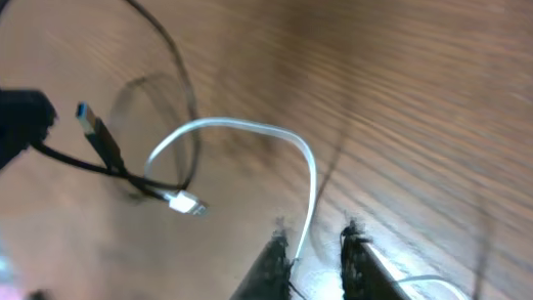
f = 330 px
[request] Could you estimate how far the white plug at pixel column 185, row 205 is from the fingertips of the gripper, in centimeters?
[reply] 29.0
